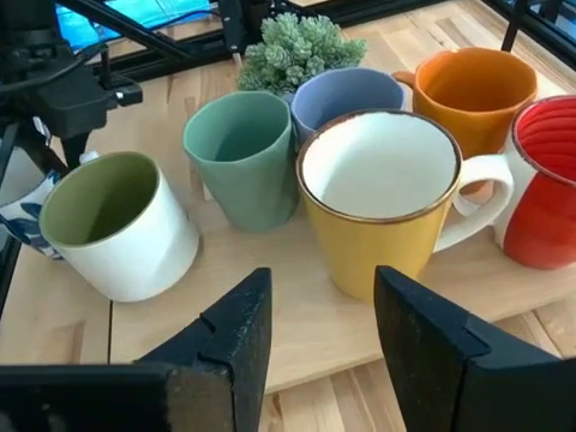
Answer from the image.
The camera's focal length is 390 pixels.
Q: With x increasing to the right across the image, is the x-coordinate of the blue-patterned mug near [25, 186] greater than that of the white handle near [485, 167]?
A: no
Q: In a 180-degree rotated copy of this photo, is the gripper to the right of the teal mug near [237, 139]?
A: no
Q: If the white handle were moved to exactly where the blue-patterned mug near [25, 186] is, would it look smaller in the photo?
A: yes
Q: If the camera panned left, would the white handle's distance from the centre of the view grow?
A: yes
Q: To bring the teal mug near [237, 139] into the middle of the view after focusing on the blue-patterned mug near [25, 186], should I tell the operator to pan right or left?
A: right
